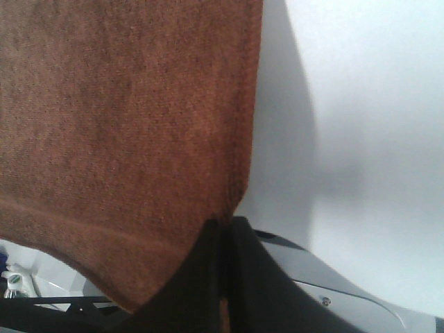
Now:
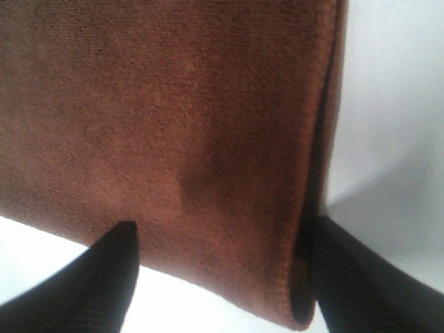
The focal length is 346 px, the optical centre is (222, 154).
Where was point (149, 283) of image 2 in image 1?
out of view
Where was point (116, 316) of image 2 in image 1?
on the gripper
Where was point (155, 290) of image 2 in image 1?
out of view
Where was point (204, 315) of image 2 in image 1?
out of view
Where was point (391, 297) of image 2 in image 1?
on the gripper
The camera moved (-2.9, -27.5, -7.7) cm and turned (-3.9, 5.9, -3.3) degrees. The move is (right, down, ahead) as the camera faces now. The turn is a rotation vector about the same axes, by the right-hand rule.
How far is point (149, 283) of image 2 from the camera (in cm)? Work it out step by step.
Match in image 1: out of view, so can't triangulate
Depth ≈ 18.8 cm
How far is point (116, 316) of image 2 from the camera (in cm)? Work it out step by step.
Match in image 1: it moves with the camera, so can't triangulate
Depth ≈ 9.8 cm
